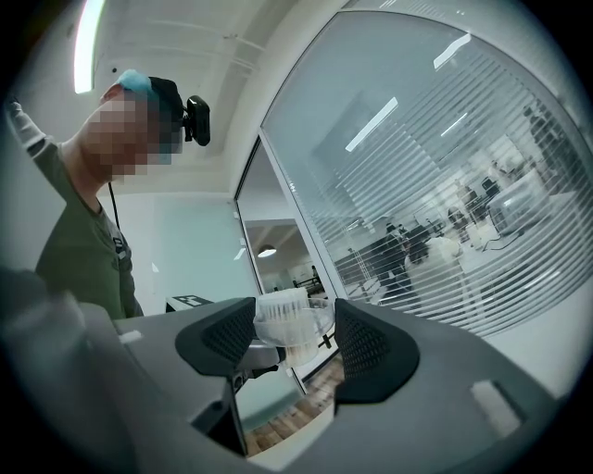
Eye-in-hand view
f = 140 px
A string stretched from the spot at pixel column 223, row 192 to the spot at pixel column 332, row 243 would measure 155.5 centimeters.
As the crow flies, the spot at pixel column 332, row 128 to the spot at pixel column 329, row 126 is 2.0 centimeters.
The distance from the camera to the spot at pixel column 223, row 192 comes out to 157.9 centimeters.
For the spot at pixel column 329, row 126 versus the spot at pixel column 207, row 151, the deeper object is the spot at pixel column 207, row 151.
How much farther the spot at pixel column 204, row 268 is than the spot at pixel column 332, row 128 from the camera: 58.7 centimeters.
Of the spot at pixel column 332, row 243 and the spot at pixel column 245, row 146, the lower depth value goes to the spot at pixel column 332, row 243.
